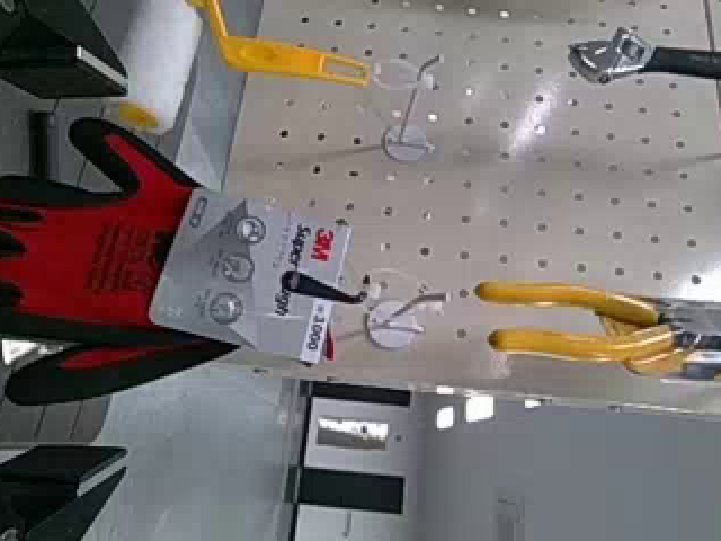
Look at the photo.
gloves pixel = (77, 249)
the point at (517, 80) range from camera = 40.6 centimetres
the point at (519, 95) camera depth = 40.1 centimetres
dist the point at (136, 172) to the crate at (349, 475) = Can't see any crate
